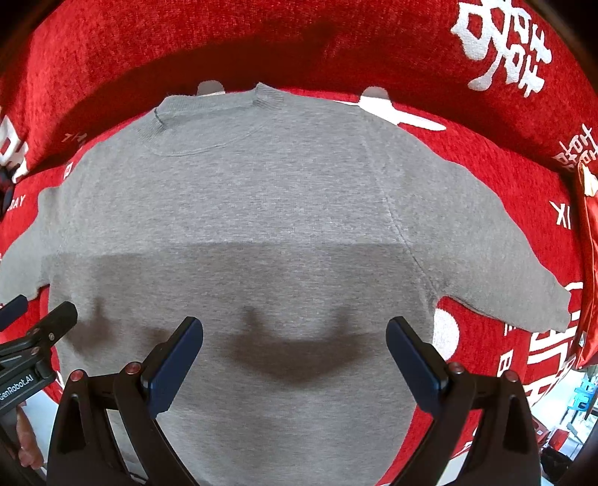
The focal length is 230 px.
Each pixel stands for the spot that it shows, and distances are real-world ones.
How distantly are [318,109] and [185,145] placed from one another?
14.1cm

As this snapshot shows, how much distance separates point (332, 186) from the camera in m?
0.187

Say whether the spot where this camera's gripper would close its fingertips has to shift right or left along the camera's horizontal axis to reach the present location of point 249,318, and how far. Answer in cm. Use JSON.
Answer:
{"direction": "left", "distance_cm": 3.5}

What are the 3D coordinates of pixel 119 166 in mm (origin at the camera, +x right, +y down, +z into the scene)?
(-200, -102, 193)

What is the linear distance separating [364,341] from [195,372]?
0.140m

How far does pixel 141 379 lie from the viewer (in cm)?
6.0

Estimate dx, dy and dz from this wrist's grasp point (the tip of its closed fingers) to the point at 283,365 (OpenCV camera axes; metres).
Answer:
(-0.009, 0.048, 0.034)

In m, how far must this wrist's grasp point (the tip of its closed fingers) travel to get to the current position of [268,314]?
0.046

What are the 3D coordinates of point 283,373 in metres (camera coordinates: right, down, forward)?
(-0.008, 0.092, 0.163)

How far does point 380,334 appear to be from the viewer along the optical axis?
16.7 centimetres

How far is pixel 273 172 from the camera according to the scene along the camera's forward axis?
0.190 m

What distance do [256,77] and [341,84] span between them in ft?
0.318

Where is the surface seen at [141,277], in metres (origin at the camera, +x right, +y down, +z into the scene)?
(-0.135, 0.019, 0.172)

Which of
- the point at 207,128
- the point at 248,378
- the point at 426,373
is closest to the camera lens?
the point at 426,373

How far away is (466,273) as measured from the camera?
0.572 feet

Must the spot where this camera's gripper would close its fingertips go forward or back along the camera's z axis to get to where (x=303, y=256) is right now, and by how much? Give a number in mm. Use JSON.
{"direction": "forward", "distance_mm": 48}

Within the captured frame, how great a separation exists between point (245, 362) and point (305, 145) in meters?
0.193

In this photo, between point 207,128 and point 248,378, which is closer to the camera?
point 248,378

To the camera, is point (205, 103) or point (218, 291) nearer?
point (218, 291)

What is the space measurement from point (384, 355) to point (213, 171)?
217mm

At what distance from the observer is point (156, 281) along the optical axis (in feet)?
0.564

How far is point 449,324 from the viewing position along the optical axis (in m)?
0.174

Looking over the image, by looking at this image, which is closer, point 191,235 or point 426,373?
point 426,373

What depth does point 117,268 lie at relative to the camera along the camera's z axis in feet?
0.566

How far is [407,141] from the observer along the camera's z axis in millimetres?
198

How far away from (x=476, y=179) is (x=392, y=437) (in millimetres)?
287

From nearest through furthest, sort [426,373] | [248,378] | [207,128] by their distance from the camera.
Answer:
[426,373]
[248,378]
[207,128]
